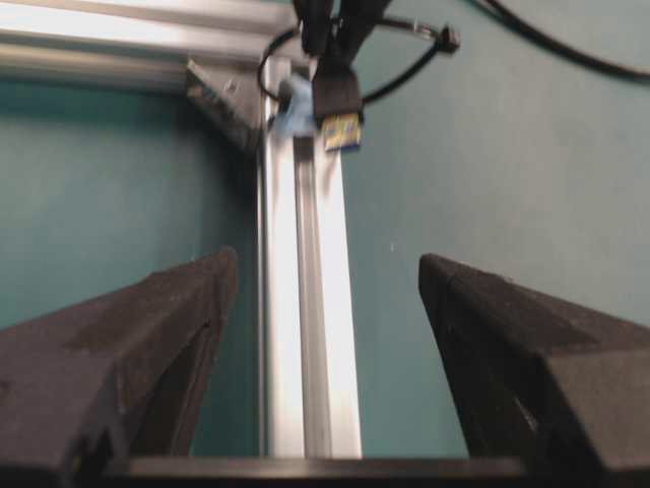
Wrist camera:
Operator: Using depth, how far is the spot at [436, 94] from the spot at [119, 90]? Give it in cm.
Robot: approx. 15.0 centimeters
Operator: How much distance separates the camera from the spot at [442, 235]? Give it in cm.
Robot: approx. 28.3 centimeters
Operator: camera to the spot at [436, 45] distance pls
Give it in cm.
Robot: approx. 22.5 centimeters
